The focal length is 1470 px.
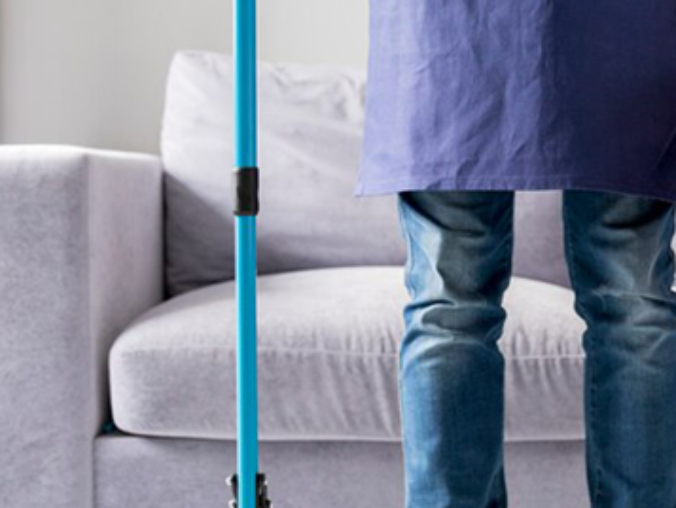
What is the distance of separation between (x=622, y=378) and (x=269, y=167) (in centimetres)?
98

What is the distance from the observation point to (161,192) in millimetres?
2253

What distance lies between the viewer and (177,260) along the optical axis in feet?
7.33

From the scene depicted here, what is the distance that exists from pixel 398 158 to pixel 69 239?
1.69 ft

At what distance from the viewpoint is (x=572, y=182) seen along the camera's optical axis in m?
1.37

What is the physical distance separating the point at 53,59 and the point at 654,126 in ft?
5.07

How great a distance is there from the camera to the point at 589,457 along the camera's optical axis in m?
1.47

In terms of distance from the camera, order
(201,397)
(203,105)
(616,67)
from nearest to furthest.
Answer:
(616,67) < (201,397) < (203,105)

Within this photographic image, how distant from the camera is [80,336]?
180 centimetres

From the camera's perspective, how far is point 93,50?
8.86 feet

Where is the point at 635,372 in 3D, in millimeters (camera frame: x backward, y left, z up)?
(-1418, -290, -115)

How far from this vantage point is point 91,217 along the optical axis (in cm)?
182

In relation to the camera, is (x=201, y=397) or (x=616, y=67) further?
(x=201, y=397)

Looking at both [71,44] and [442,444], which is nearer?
[442,444]

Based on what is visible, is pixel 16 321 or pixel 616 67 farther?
pixel 16 321

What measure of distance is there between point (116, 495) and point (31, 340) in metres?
0.22

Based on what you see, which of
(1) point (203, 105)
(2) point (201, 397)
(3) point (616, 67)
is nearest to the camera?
(3) point (616, 67)

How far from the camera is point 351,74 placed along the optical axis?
2377 millimetres

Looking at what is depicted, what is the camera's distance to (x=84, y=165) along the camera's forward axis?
1.80 m

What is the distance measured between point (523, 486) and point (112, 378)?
1.71ft

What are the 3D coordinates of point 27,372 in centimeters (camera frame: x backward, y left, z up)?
(-179, 37, -14)

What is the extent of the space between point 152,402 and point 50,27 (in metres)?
1.11

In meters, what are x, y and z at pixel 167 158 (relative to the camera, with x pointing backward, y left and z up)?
(-2.31, 0.27, 0.15)
